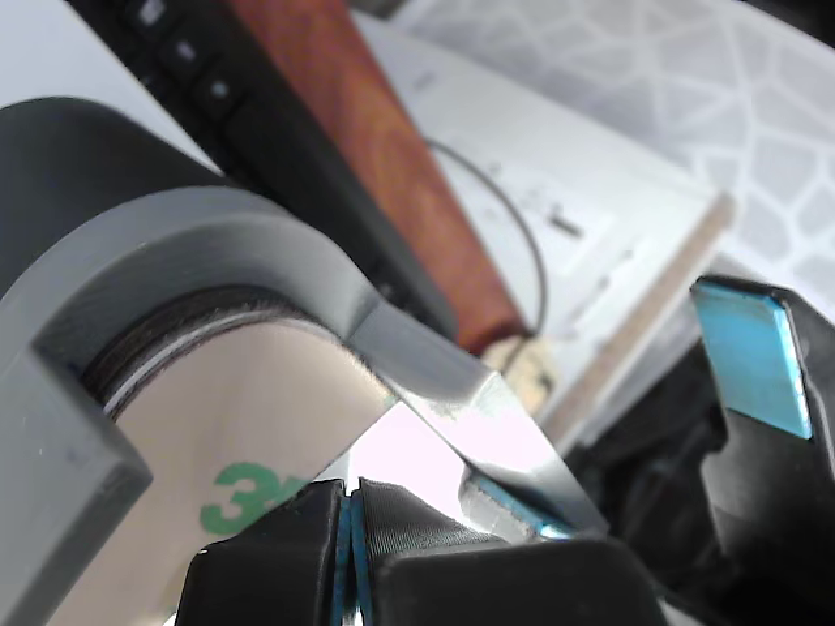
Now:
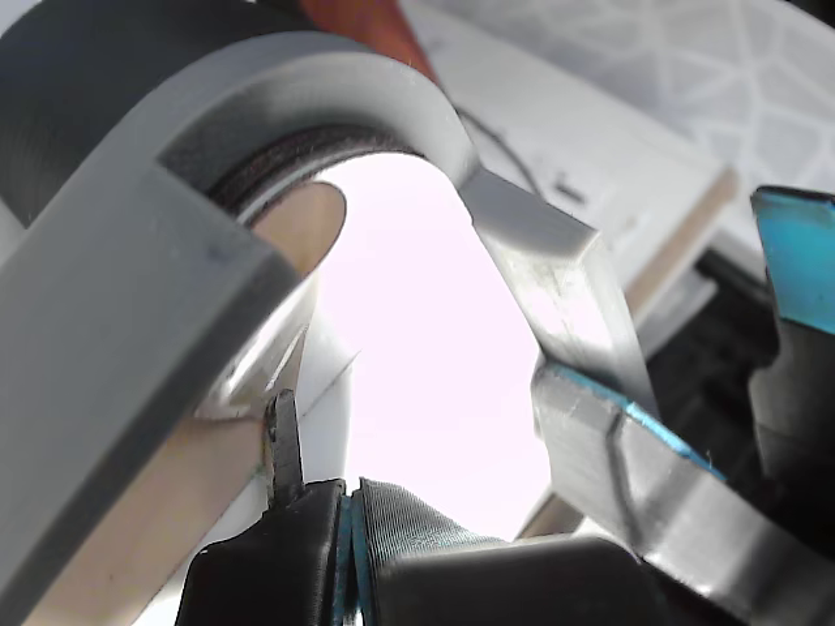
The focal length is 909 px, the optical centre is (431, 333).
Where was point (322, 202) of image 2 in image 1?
[195, 375]
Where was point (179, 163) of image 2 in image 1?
[53, 346]
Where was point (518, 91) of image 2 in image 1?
[512, 124]
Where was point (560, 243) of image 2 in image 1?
[454, 386]
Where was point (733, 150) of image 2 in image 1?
[730, 175]
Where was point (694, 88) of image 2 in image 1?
[689, 113]
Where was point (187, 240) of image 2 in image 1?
[50, 440]
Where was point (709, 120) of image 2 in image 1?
[705, 146]
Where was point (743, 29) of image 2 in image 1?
[737, 51]
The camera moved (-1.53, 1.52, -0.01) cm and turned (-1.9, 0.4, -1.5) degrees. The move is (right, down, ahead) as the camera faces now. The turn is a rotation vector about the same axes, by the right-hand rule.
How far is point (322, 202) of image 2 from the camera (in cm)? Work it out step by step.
Match in image 1: (195, 375)
Lens distortion: too large to triangulate
Depth ≈ 9.8 cm
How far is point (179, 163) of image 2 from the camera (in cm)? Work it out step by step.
Match in image 1: (53, 346)
Lens distortion: too large to triangulate
Depth ≈ 8.9 cm
